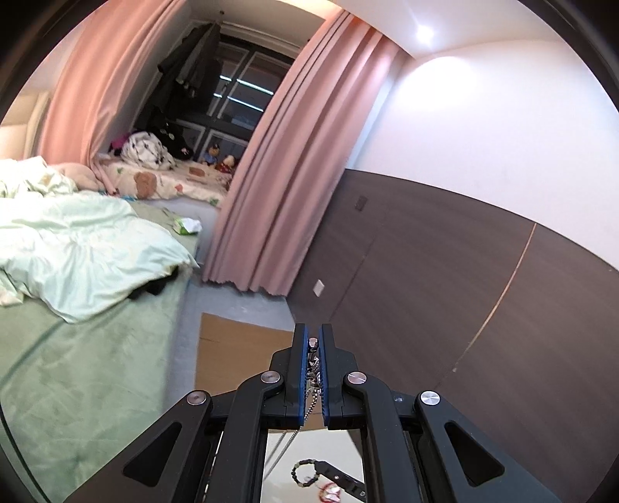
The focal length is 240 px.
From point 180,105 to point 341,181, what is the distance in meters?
1.796

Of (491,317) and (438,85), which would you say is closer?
(491,317)

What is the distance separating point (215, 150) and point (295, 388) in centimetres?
266.5

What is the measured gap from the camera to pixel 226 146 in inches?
86.73

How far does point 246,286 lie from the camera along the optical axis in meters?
1.767

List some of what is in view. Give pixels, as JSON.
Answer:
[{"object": "silver chain necklace", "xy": [312, 371]}, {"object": "pale green quilt", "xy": [77, 247]}]

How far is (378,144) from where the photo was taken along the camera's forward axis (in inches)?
58.43

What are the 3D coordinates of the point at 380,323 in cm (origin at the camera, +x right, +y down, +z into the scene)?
(31.3, 24.5, 102.9)

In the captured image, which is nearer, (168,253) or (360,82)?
(168,253)

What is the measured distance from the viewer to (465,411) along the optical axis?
1.793ft

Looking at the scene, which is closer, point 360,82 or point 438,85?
point 438,85

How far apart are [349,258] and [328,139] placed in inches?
33.86

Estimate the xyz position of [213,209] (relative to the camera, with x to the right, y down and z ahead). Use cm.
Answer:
(-69.9, -43.0, 156.4)

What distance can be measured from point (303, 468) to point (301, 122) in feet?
5.689

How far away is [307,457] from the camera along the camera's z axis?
0.417 metres

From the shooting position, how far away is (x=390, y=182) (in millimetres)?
1221

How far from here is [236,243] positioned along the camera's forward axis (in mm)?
1616

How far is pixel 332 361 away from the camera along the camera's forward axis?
9.1cm
